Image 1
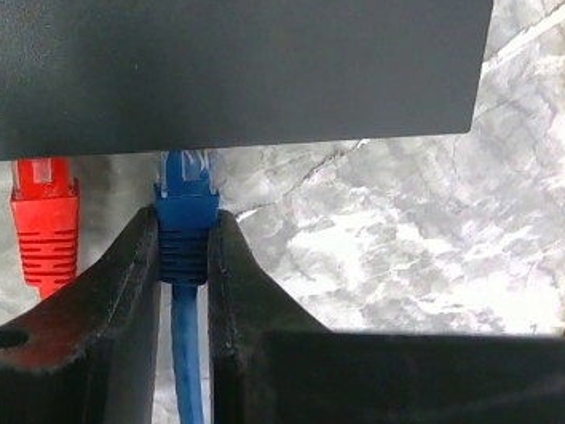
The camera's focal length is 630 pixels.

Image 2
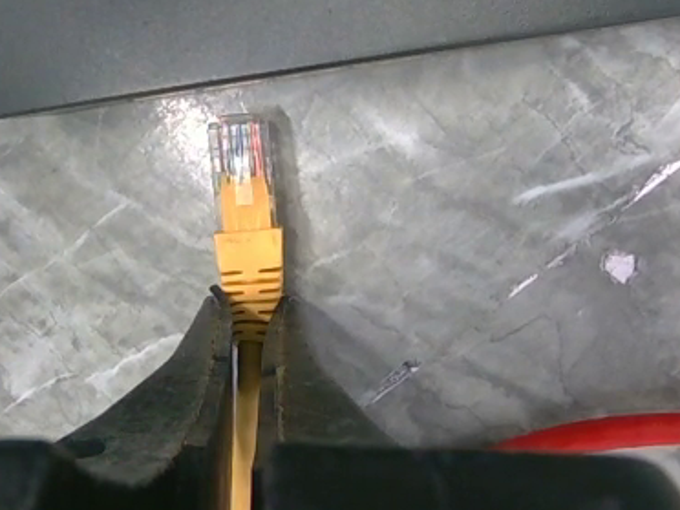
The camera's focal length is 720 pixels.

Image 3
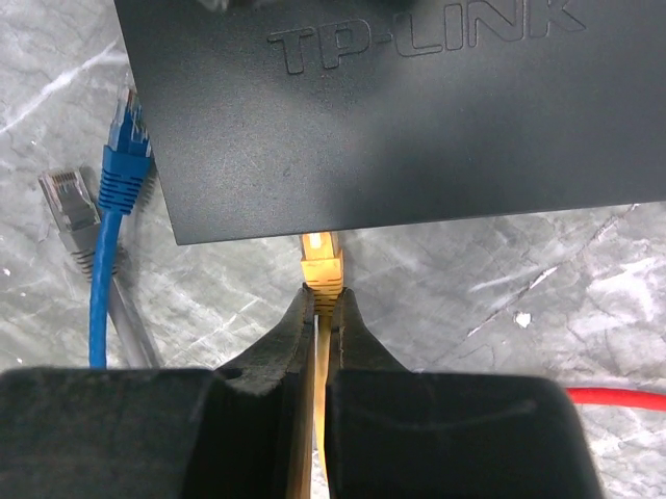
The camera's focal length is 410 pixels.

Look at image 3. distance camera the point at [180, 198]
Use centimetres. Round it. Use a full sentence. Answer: The camera's distance to the point at [180, 198] comes out to 12 centimeters.
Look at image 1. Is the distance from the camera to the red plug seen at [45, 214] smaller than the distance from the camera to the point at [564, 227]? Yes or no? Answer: Yes
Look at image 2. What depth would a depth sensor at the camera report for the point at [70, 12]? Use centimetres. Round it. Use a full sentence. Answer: Measured from the camera, the point at [70, 12] is 12 centimeters away.
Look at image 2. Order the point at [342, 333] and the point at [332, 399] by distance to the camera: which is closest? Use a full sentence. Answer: In the comparison between the point at [342, 333] and the point at [332, 399], the closer to the camera is the point at [332, 399].
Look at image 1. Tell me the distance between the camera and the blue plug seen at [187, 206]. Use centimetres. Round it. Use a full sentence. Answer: The blue plug seen at [187, 206] has a depth from the camera of 13 centimeters.
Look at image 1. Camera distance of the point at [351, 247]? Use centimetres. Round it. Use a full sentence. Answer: The camera depth at the point at [351, 247] is 17 centimeters.
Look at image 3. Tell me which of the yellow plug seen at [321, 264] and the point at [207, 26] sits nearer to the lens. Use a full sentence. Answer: Between the yellow plug seen at [321, 264] and the point at [207, 26], the lens is nearest to the point at [207, 26].
